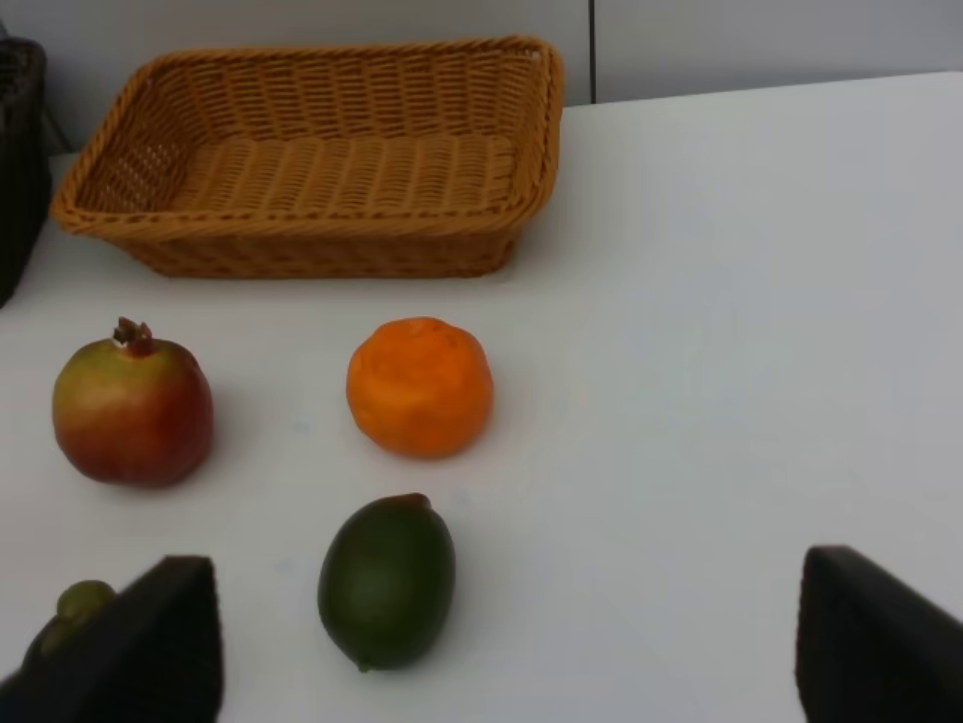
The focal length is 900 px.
How far past the fingertips, in the pointing direction, is the pomegranate @ (131,395), in millimeters? Return JSON.
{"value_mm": 288}
The gripper needs to line up with the pomegranate @ (131,395); what side-to-side move does that take, in millimeters? Return JSON. Positive means right.
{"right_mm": -165}
